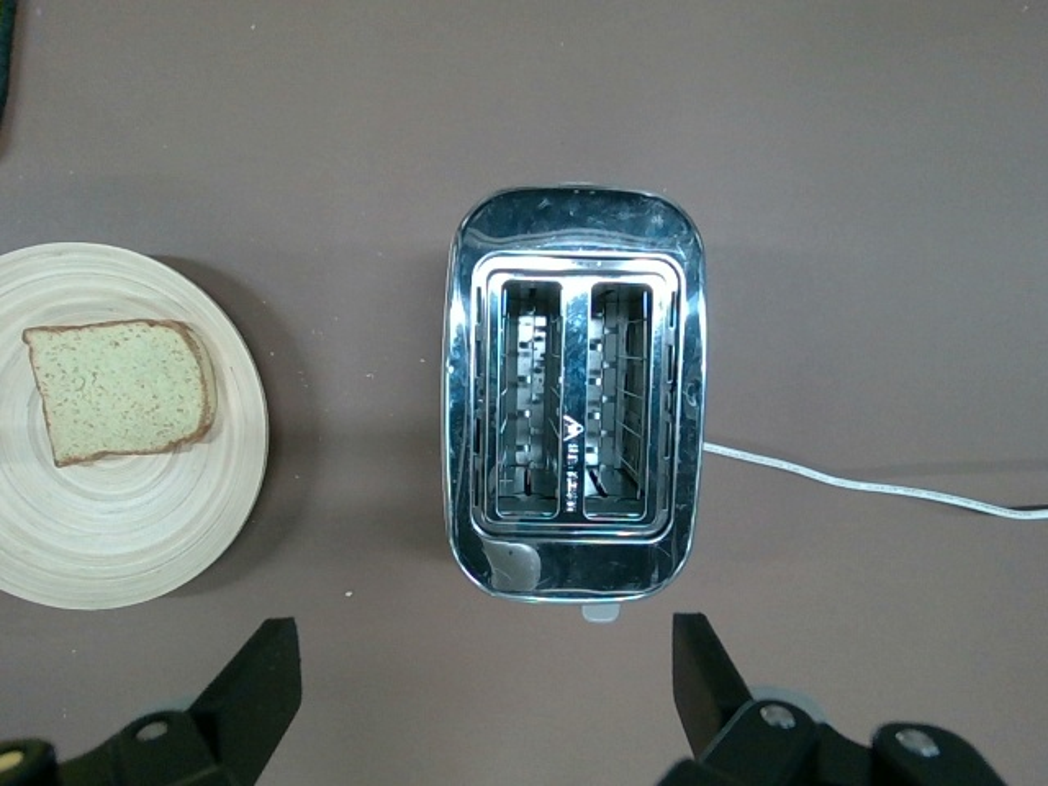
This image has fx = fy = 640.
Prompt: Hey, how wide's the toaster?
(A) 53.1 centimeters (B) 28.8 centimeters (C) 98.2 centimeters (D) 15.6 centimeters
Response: (D) 15.6 centimeters

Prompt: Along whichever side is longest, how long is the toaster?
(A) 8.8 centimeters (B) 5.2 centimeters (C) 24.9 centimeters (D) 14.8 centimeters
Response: (C) 24.9 centimeters

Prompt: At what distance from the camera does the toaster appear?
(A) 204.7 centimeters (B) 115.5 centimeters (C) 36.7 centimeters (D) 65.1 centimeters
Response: (C) 36.7 centimeters

